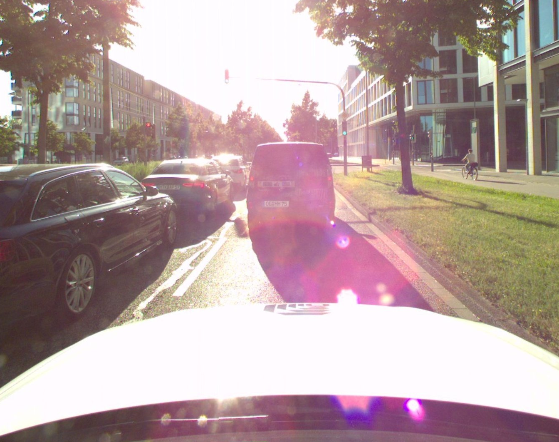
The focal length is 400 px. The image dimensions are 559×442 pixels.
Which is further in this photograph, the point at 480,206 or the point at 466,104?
the point at 466,104

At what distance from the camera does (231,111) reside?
222ft

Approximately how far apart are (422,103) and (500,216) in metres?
42.9

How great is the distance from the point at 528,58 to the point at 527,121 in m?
3.90

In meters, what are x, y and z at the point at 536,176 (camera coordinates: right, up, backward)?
(14.42, 2.44, -22.00)

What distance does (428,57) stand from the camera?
41.3 feet

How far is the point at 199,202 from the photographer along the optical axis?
9203 mm

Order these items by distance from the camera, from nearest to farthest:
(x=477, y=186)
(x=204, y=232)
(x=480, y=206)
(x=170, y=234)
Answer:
(x=170, y=234)
(x=204, y=232)
(x=480, y=206)
(x=477, y=186)

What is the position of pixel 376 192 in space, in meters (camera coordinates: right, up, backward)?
(3.18, 0.91, -13.00)

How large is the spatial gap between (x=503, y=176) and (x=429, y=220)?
726 inches

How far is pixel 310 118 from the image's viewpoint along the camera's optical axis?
65136 millimetres

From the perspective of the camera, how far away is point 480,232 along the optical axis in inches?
271

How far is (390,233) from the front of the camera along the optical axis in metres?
7.44

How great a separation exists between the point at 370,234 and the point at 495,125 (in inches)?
996

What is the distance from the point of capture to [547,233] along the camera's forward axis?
6759mm

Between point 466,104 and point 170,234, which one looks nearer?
point 170,234

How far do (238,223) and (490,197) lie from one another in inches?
329

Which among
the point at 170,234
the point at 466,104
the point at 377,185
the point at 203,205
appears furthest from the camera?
the point at 466,104

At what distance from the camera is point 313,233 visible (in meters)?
7.82

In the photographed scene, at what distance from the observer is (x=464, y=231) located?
22.7 feet

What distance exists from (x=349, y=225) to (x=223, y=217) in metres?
3.14

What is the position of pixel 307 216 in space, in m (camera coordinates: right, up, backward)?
(0.55, 0.11, -7.74)

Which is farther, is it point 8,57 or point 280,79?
point 280,79
